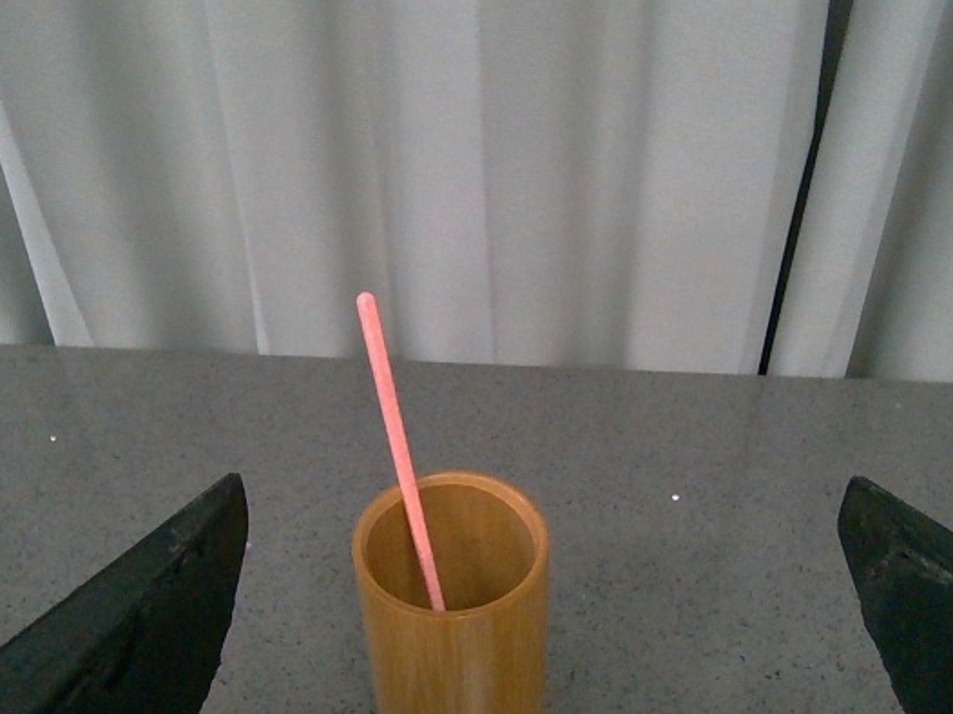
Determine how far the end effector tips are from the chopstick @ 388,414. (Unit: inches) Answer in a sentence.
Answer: The straight-line distance between the gripper tips and the chopstick @ 388,414 is 8in.
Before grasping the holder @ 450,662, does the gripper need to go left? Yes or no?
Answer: yes
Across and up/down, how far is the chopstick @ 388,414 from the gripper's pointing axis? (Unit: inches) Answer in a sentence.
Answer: The sideways and vertical offset from the gripper's axis to the chopstick @ 388,414 is 2in to the left and 4in down.
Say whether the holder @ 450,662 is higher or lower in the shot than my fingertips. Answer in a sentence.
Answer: The holder @ 450,662 is lower in the shot.
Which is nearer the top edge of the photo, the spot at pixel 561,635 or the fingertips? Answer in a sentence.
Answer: The fingertips are nearer the top of the photo than the spot at pixel 561,635.
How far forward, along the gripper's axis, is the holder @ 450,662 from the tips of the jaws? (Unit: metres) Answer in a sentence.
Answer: The holder @ 450,662 lies ahead of the gripper tips, along the gripper axis, by 0.09m.
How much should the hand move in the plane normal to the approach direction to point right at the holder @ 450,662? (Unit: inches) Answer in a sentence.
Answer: To line the gripper up with the holder @ 450,662 in its own frame, it should move 1in to the left and 7in down.
